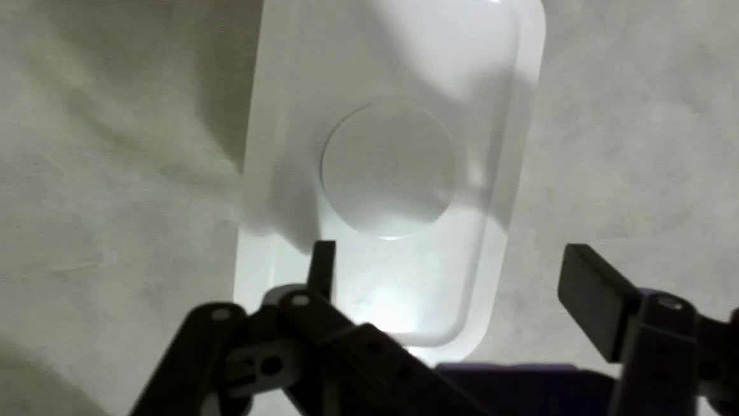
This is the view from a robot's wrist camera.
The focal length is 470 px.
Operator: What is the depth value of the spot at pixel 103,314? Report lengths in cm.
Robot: 33.5 cm.
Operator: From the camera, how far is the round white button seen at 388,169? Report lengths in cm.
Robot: 17.9 cm.
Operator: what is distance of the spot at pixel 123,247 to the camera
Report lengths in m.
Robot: 0.329 m.
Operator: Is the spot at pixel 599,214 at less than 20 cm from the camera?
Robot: No.
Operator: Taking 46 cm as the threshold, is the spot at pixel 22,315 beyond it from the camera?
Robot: No.
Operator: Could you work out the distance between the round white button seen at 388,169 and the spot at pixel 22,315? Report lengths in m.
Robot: 0.306 m.
